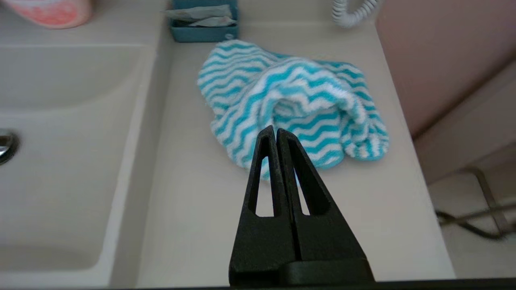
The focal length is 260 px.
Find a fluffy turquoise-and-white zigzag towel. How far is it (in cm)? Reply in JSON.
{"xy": [296, 94], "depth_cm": 27.9}
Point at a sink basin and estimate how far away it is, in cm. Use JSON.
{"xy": [79, 98], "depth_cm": 43.8}
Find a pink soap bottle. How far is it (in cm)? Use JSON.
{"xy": [58, 14], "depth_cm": 35.8}
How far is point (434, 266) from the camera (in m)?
0.302
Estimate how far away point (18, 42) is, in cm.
38.4
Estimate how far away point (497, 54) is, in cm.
52.0
